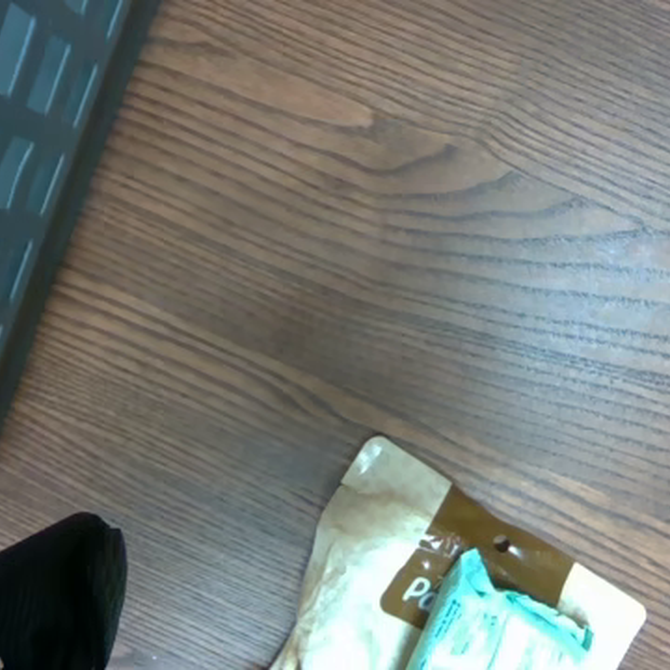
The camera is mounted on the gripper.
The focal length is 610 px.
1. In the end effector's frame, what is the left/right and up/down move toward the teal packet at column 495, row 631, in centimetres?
It's 3.7 cm to the right and 14.6 cm down.
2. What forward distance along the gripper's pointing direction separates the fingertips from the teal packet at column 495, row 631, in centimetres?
Approximately 9.9 cm.
